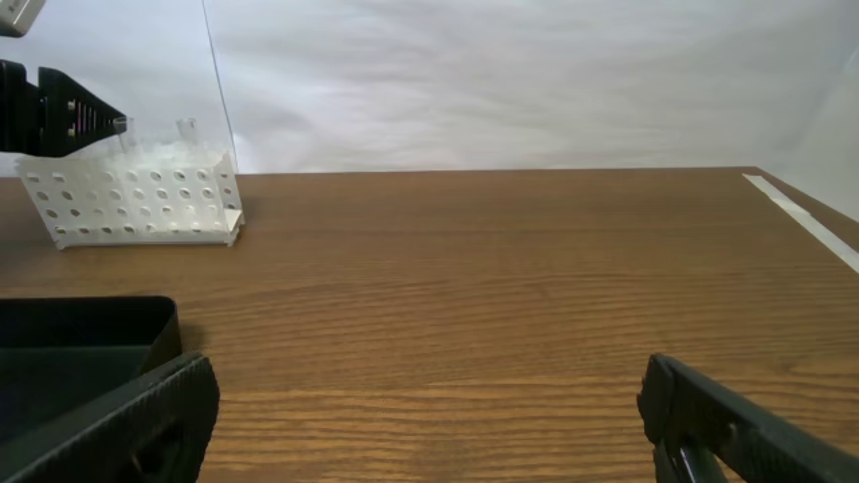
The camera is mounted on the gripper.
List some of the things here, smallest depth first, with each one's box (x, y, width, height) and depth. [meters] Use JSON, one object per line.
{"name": "black plastic bin", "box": [0, 297, 181, 147], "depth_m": 0.326}
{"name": "white test tube rack", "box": [16, 119, 228, 131], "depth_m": 0.433}

